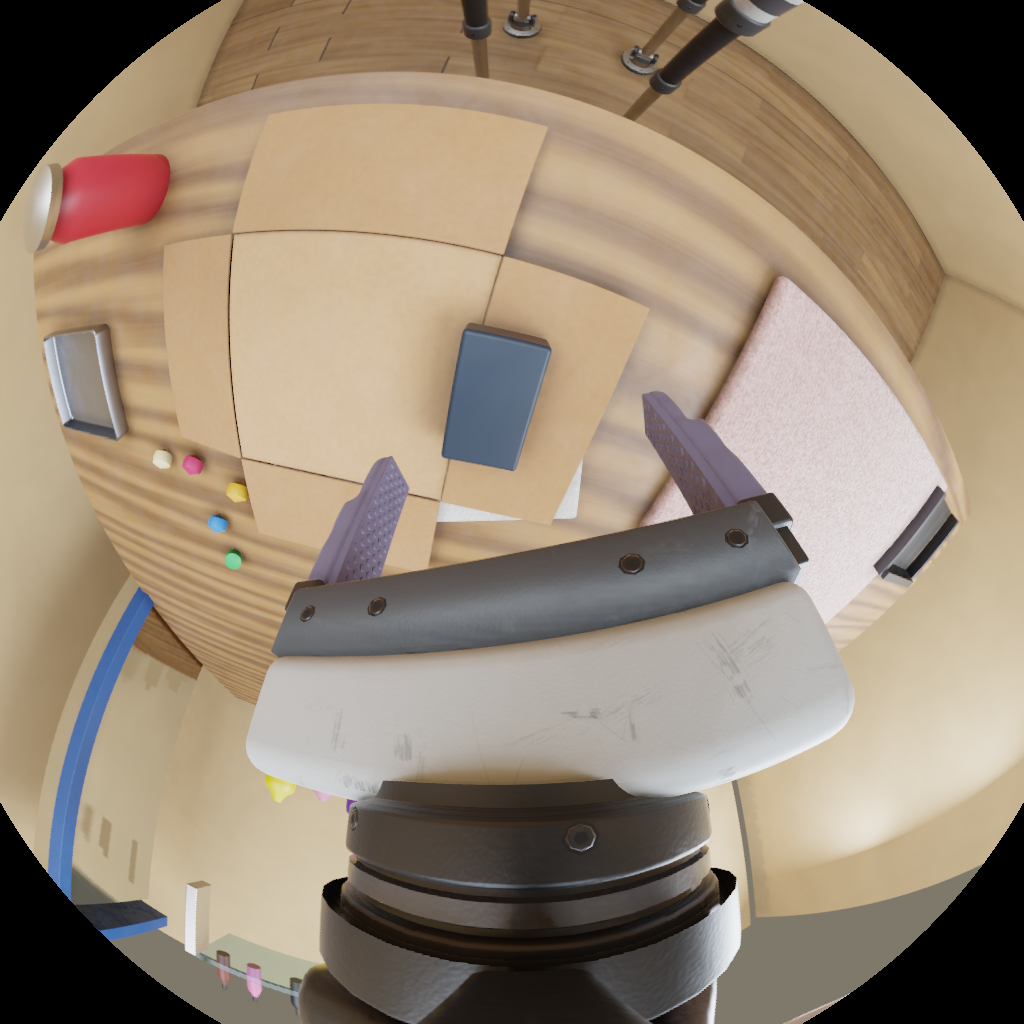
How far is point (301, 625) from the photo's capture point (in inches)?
2.70

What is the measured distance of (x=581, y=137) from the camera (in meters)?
0.129

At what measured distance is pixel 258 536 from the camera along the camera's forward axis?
1.149ft

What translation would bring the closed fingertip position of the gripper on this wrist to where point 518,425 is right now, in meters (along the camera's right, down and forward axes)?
(0.002, -0.026, 0.075)

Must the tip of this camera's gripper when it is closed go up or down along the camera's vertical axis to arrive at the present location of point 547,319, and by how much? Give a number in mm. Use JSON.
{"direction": "up", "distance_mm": 92}

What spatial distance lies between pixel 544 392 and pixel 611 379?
0.048 metres

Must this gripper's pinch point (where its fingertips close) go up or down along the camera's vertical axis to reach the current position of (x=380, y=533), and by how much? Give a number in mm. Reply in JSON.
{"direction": "down", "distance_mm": 38}

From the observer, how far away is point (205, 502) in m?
0.314

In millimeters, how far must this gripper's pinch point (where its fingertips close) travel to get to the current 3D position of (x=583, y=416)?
117

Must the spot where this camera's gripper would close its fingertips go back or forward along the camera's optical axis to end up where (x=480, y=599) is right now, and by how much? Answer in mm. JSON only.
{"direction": "back", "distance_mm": 87}

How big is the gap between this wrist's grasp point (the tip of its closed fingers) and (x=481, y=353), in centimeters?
7.8

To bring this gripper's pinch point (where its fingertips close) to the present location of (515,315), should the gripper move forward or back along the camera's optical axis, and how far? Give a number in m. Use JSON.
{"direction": "forward", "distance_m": 0.051}

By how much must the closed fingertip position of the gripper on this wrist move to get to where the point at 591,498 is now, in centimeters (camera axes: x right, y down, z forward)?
(7.0, 1.8, 16.9)

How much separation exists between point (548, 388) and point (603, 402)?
0.041 meters

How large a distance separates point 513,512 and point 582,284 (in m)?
0.191

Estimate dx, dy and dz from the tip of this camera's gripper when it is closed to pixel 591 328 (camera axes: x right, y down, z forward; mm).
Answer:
(49, -89, 55)

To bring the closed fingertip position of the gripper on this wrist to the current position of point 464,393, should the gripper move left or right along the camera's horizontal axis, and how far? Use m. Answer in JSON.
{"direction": "left", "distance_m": 0.032}

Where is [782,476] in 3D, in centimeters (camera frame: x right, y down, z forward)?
(26.9, -3.5, 28.1)

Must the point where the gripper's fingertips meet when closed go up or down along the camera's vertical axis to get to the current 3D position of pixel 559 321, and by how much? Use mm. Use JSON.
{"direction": "up", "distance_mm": 91}

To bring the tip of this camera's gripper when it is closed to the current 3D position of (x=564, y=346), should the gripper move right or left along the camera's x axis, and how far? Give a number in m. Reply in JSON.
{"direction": "right", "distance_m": 0.032}
